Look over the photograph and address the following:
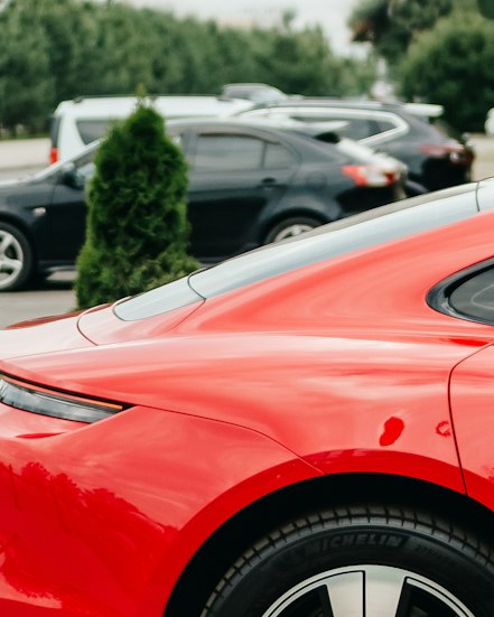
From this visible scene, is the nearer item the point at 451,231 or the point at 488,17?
the point at 451,231

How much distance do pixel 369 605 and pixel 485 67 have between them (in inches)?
2306

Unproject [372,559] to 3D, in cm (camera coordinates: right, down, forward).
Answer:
(25, 51, 350)

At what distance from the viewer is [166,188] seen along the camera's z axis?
35.2ft

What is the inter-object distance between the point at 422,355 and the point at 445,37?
58.6m

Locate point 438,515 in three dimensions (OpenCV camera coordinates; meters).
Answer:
(0.39, 0.42, 3.54)

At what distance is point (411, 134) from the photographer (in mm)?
23030

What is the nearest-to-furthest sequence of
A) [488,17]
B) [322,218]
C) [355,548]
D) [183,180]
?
[355,548], [183,180], [322,218], [488,17]

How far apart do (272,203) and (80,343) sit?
1259cm

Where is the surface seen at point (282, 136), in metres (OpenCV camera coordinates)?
(0.35, -1.68, 16.89)

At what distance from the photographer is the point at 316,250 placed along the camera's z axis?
4053 millimetres

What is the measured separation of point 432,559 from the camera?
3480mm

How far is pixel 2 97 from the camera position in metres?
60.5

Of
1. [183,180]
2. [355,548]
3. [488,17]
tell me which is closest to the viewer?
[355,548]

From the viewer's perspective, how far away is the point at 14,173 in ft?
127

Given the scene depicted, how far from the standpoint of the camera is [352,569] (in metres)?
3.51

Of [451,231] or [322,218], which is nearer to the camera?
[451,231]

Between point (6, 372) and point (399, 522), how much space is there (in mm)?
1014

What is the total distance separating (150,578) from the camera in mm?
3598

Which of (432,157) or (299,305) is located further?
(432,157)

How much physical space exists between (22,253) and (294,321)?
42.8 feet

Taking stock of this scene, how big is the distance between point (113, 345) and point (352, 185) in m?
12.8

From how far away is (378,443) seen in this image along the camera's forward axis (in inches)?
138
